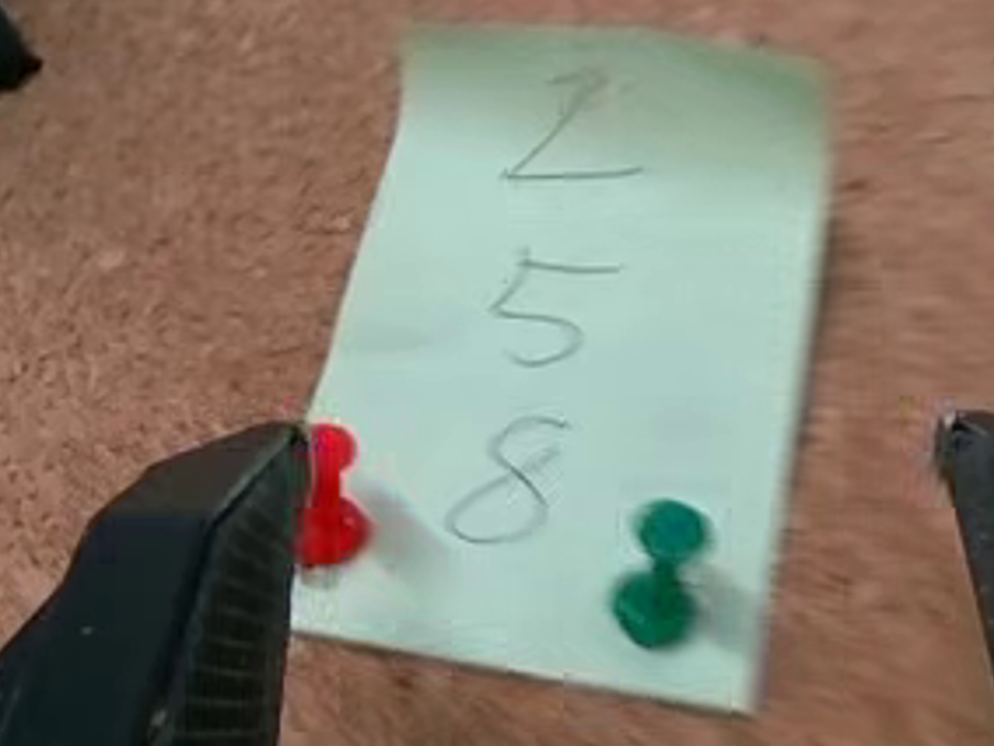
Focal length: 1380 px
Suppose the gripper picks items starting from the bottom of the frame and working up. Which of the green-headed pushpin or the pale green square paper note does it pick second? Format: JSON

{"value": "the pale green square paper note"}

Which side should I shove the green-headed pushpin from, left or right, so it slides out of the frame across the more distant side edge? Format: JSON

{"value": "right"}

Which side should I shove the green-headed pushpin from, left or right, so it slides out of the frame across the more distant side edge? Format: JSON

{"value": "right"}

